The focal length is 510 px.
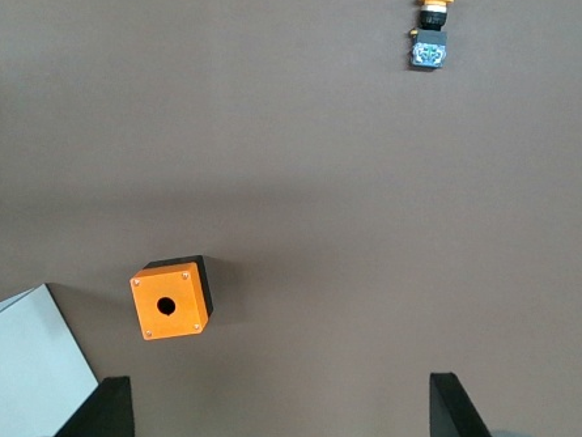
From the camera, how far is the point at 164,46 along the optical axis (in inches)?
23.35

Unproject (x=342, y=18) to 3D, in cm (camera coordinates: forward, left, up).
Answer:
(57.0, -5.9, 22.9)

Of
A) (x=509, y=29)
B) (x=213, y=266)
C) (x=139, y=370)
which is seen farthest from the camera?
(x=139, y=370)

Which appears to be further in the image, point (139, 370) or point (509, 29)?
point (139, 370)

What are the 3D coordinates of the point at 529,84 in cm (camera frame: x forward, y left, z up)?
(56.9, -27.7, 15.6)

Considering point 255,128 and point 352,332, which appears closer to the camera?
point 255,128

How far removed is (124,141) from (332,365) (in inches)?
15.28

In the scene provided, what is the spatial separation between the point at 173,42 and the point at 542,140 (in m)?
0.451

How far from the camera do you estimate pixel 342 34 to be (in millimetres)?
574

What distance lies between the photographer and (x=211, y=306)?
659mm

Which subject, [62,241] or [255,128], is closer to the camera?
[255,128]

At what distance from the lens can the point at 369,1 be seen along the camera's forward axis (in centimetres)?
56.3

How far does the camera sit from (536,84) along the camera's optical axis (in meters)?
0.568

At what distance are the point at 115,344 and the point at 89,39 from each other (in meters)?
0.388

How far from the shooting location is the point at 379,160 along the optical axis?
603 millimetres

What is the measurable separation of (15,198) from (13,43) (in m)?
0.188

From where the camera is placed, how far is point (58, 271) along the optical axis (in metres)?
0.668

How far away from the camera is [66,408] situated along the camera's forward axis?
62.4 cm

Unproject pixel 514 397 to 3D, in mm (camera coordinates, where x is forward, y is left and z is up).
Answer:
(660, -295, -236)

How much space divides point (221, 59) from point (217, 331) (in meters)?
0.343

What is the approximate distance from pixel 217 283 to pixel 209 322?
5.5cm

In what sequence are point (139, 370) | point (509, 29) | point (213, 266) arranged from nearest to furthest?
point (509, 29), point (213, 266), point (139, 370)

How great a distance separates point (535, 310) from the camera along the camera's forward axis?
0.631 meters
